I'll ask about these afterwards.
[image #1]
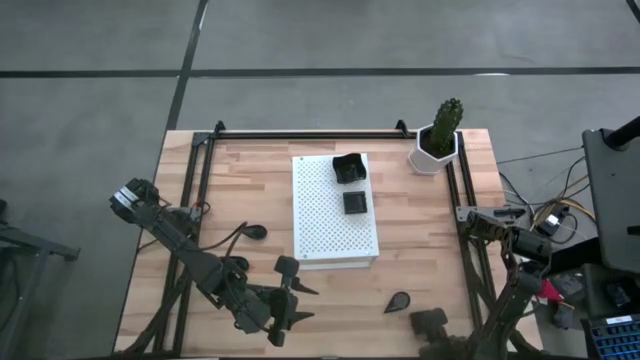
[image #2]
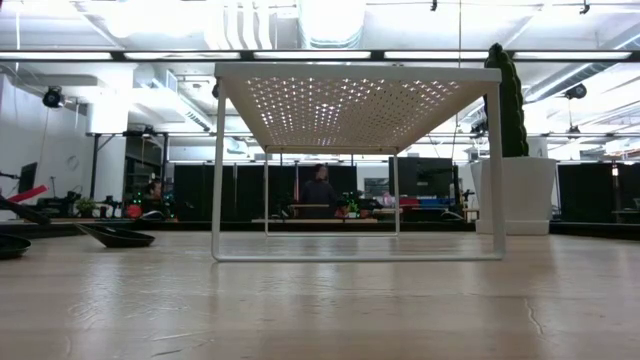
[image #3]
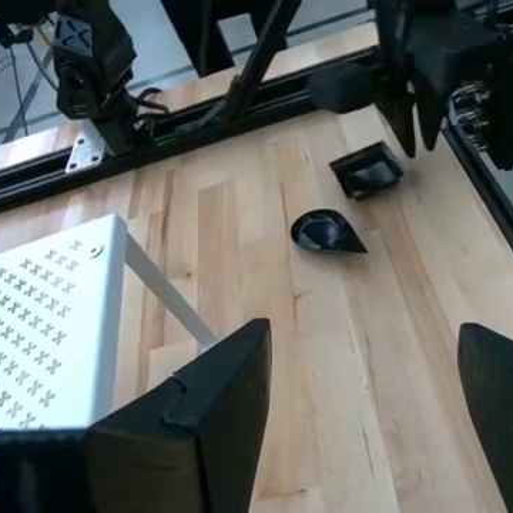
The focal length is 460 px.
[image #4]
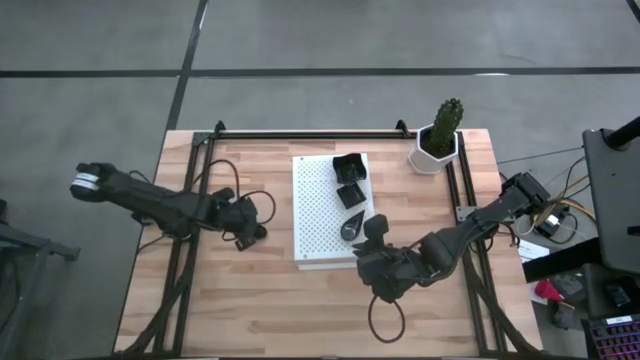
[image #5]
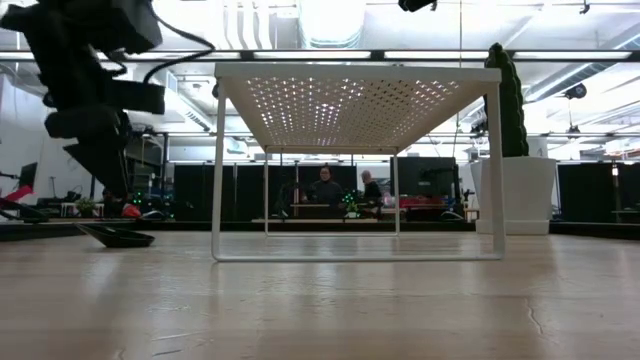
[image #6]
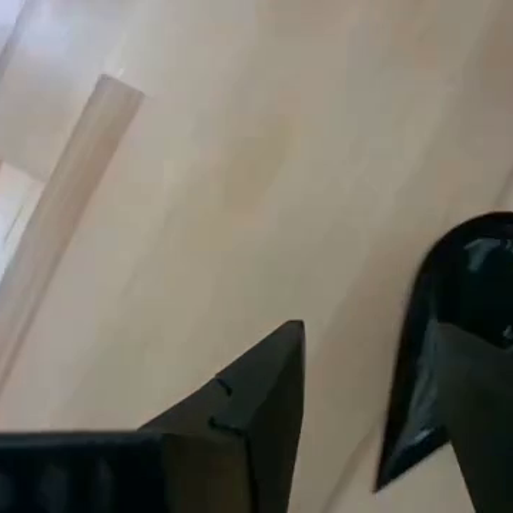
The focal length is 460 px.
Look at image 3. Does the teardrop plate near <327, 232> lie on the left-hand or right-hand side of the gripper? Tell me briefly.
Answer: Left!
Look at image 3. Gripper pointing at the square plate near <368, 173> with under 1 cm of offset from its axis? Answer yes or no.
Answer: No.
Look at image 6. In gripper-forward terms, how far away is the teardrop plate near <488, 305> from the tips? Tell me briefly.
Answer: Roughly 3.8 cm ahead of the tips.
